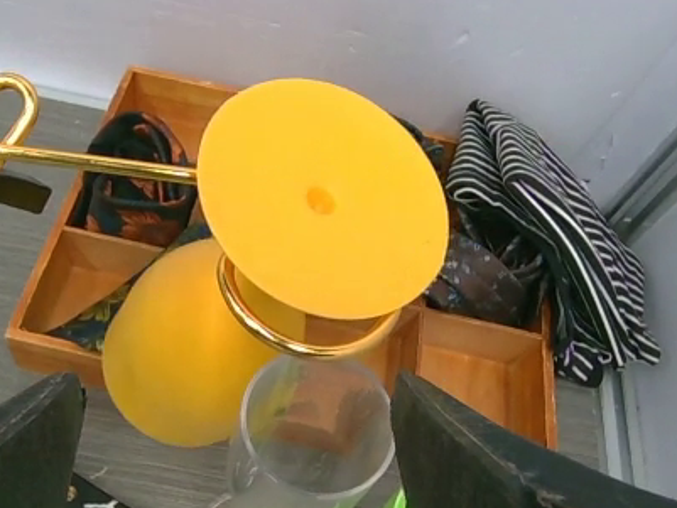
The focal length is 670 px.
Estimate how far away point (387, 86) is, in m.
0.53
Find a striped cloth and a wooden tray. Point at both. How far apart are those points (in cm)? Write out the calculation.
Striped cloth: pixel (507, 178), depth ≈ 42.0 cm
Wooden tray: pixel (492, 367), depth ≈ 47.4 cm
Offset in the image plane ≈ 12.5 cm
Depth offset = 47.4 - 42.0 = 5.4 cm
Total distance = √(offset in the image plane² + depth offset²) = √(12.5² + 5.4²) = 13.6 cm
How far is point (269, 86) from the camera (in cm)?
18.8
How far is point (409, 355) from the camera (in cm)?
45.1
